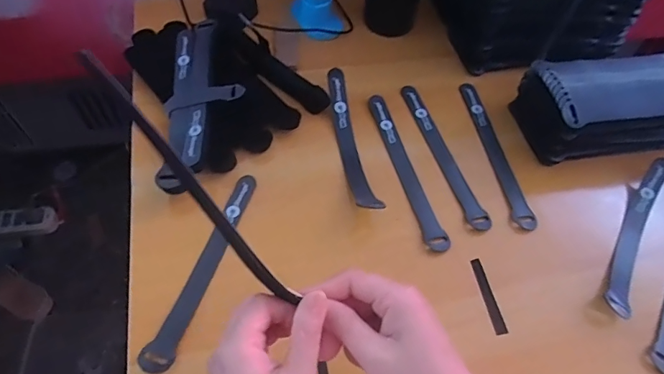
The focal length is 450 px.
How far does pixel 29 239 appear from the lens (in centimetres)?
92.5

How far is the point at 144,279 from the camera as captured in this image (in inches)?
16.20

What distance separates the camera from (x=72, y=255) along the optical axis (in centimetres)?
100.9

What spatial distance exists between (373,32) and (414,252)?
0.36m

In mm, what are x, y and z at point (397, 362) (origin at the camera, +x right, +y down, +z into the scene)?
(38, 104, 266)

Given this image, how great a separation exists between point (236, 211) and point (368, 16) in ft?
1.19

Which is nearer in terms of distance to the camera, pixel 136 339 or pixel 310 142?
pixel 136 339

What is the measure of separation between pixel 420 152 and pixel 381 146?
45mm

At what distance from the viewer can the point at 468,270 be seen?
0.43 metres

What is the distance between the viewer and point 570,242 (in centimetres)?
44.6

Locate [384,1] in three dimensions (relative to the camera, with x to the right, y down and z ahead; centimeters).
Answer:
(7.0, -25.1, 60.6)

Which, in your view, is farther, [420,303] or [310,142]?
[310,142]

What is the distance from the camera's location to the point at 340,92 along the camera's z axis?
52.5 cm

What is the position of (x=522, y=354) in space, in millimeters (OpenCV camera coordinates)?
(166, 146, 391)

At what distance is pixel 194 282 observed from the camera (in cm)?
41.0

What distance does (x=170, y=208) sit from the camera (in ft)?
1.51

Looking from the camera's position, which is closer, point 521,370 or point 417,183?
point 521,370

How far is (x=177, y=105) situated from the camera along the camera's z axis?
1.624 feet

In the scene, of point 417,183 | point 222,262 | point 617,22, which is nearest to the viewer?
point 222,262

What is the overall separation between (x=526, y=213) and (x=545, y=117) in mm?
105

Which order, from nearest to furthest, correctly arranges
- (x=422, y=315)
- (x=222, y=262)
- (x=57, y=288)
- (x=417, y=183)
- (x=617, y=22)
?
(x=422, y=315), (x=222, y=262), (x=417, y=183), (x=617, y=22), (x=57, y=288)

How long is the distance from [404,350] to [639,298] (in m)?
0.29

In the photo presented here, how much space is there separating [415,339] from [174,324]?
0.22 meters
